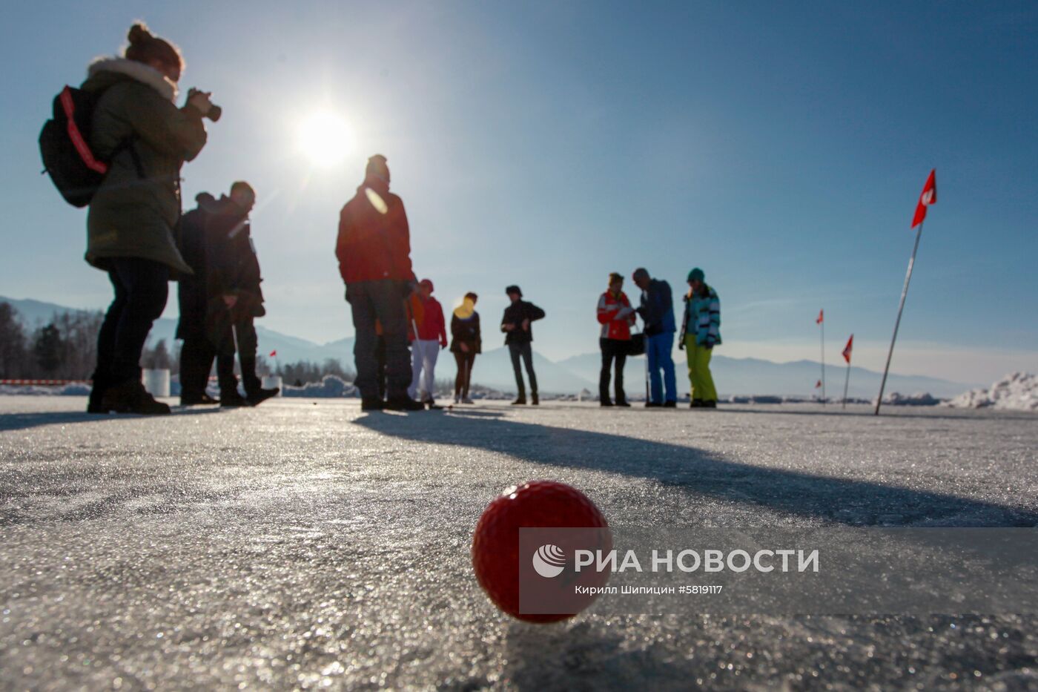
Camera-to-man in red jacket near column 377, row 285 range, in meters? Use a full sentence. By my estimate, the man in red jacket near column 377, row 285 is 4.24 metres from the camera.
Pick the larger object: the man in red jacket near column 377, row 285 or the dark winter boot near column 132, row 400. Use a full sentence. Between the man in red jacket near column 377, row 285 and the dark winter boot near column 132, row 400, the one that would be longer end to end is the man in red jacket.
Roughly how long would you say the photographer with camera is, in meters? Use a full sentence. From one end to the other, the photographer with camera is roughly 1.79 metres.
How far away from the viewer does the black backpack sit, in meters? Use a full sentence. In this image, the depth of the black backpack is roughly 3.12 metres.
